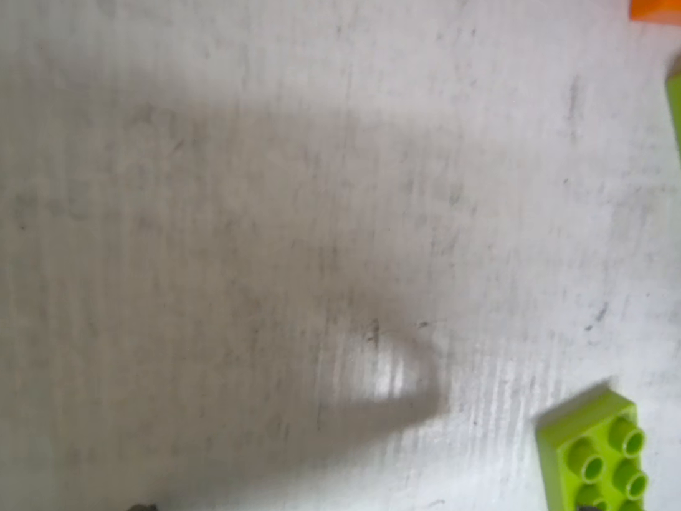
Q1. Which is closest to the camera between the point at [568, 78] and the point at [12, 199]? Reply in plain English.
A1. That's the point at [12, 199].

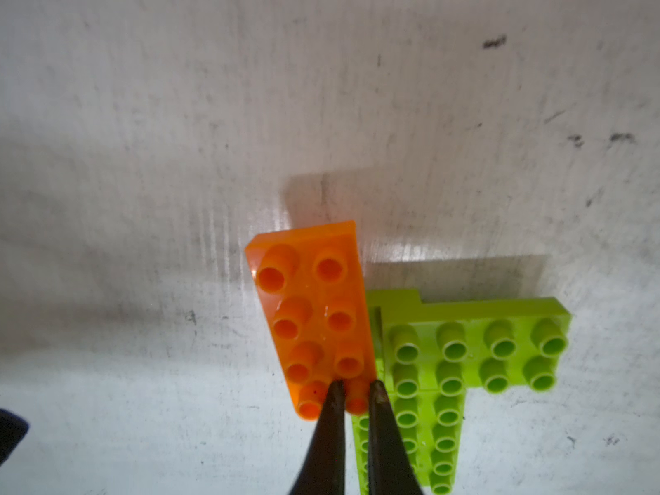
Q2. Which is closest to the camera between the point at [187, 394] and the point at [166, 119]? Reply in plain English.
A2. That's the point at [166, 119].

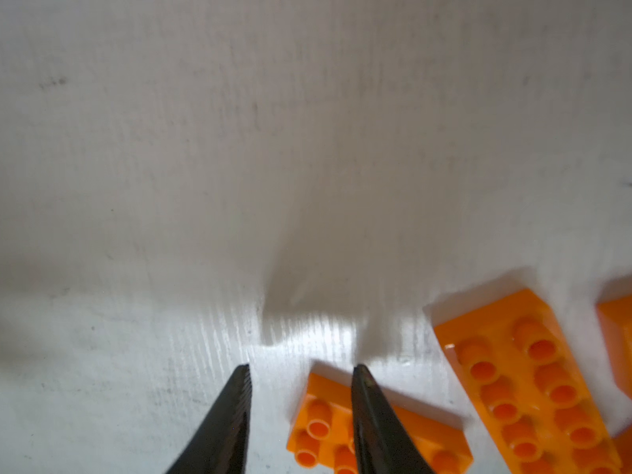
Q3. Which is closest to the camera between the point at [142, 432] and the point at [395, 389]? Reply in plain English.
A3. That's the point at [395, 389].

